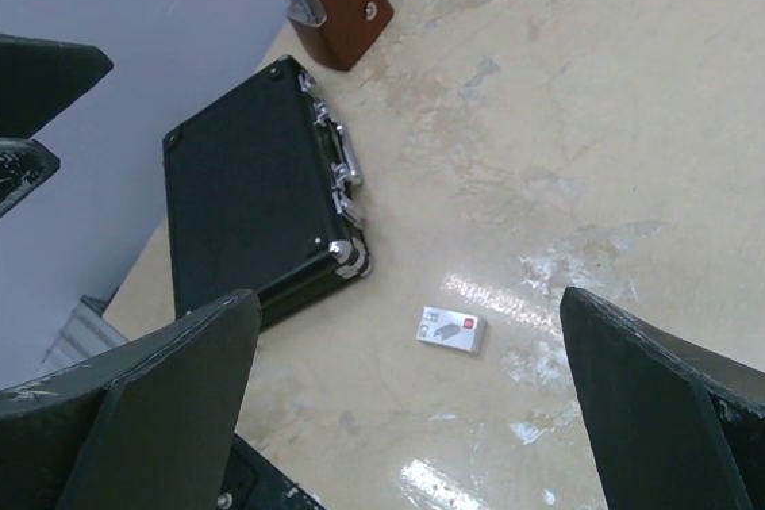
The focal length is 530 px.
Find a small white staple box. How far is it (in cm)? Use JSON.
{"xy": [448, 329], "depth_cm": 45.8}
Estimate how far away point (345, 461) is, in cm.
46.3
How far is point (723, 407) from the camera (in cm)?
7.3
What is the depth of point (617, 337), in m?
0.110
